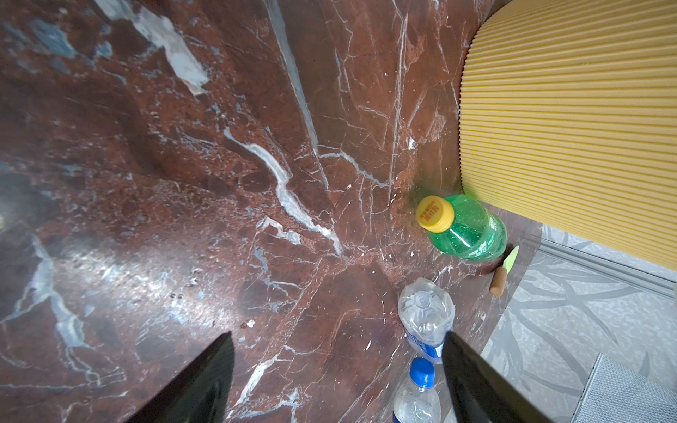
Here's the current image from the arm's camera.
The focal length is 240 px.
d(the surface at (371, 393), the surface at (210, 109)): 14.2 inches.
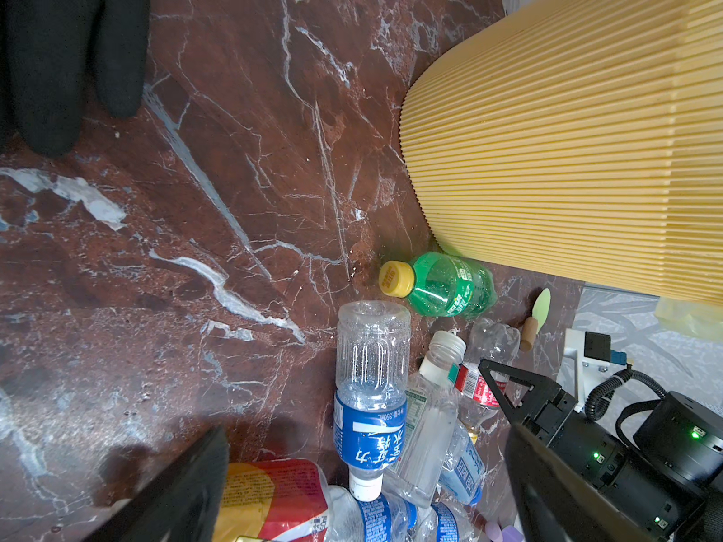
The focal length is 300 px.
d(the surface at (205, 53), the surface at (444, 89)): 7.3 inches.
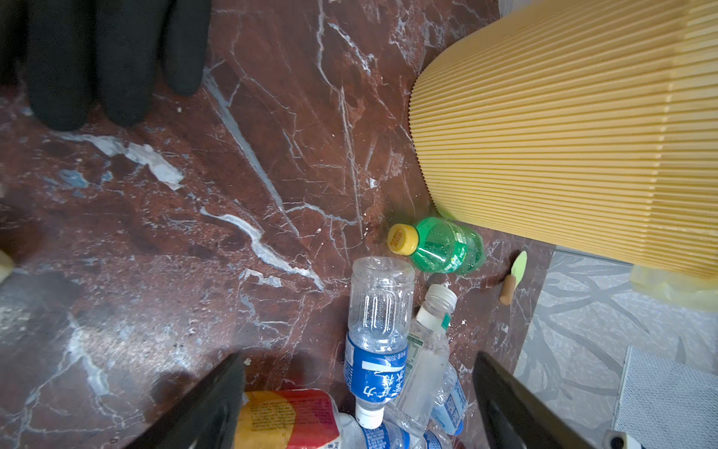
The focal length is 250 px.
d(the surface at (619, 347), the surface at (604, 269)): 8.0 inches.
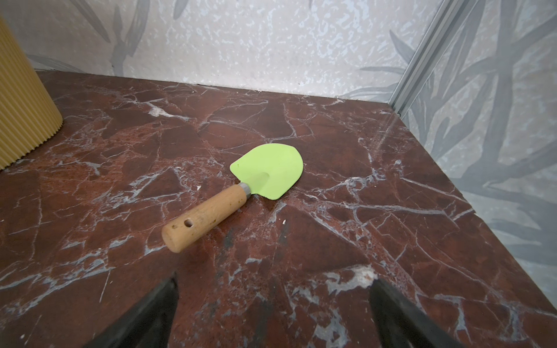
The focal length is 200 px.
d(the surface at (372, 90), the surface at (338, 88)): 3.0 inches.
